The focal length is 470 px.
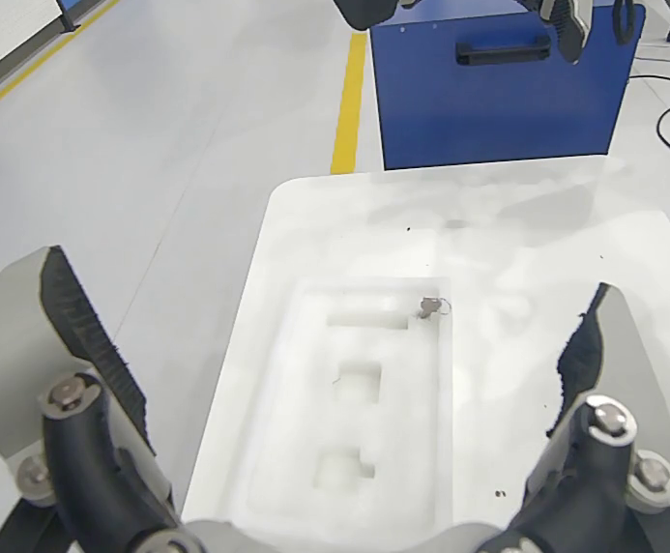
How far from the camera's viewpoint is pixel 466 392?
0.503 m

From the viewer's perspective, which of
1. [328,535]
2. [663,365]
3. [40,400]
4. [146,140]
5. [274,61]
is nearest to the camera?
[40,400]

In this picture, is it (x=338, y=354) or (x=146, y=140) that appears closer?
(x=338, y=354)

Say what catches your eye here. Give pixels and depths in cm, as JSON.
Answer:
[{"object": "blue box", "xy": [497, 98], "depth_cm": 74.8}, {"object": "key", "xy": [427, 311], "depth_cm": 54.6}]

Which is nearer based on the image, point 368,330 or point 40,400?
point 40,400

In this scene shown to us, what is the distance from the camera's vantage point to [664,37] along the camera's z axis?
2202 millimetres

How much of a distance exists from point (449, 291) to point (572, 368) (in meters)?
0.505

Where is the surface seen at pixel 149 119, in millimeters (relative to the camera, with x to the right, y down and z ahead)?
(-978, -827, 2405)

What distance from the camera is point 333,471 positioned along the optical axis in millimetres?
443

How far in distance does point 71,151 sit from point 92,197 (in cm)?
51.5

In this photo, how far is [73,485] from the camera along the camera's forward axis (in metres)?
0.073

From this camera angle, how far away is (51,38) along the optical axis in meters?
3.642

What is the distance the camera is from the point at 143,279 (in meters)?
1.598

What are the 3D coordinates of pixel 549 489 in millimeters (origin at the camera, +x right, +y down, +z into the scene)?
(35, 35, 75)

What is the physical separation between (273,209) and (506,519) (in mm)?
556

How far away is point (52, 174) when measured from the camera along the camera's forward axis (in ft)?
7.150

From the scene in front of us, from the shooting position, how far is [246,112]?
2.286 metres

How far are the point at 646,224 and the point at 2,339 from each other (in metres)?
0.739
